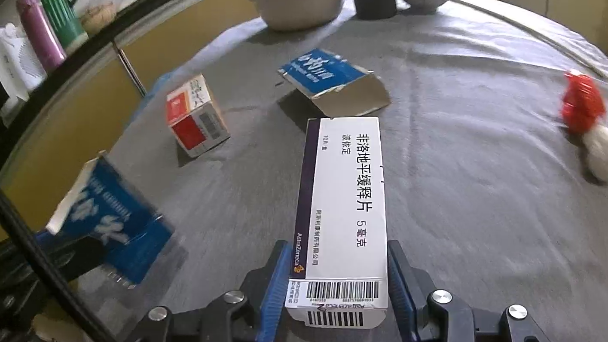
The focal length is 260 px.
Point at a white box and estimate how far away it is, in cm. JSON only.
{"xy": [343, 214], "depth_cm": 12.5}
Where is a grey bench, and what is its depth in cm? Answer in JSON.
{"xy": [480, 201], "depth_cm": 15.3}
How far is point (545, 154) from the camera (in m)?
0.162
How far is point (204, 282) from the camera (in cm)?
15.1
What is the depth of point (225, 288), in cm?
14.7
